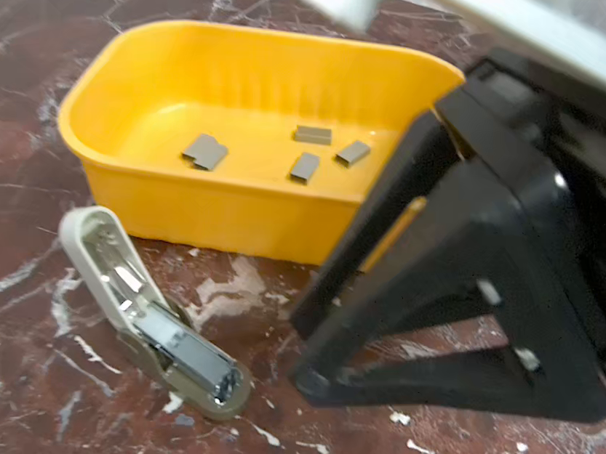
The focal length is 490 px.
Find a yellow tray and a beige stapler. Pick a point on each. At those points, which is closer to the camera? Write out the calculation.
Yellow tray: at (149, 60), depth ≈ 35.4 cm
Beige stapler: at (156, 318), depth ≈ 23.3 cm
Depths: 23.3 < 35.4
Answer: beige stapler
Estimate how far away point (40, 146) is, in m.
0.35
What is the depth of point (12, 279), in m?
0.27
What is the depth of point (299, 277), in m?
0.29
